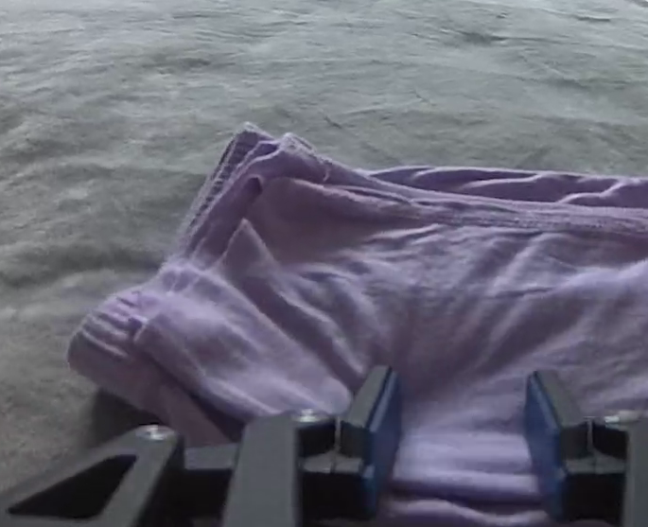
The camera sees point (176, 10) at a depth of 39 cm.
Seen from the camera, of point (434, 254) and point (624, 95) the further one is point (624, 95).
Point (434, 254) lies at a distance from point (176, 10) of about 27 cm.
The distance between the lens and point (505, 439) is 14 cm.
The scene depth at point (497, 272) is 19 cm.
Point (505, 439) lies at a distance from point (497, 272) of about 6 cm.
The 3D distance between point (106, 272) and point (49, 28) comes to 22 cm.
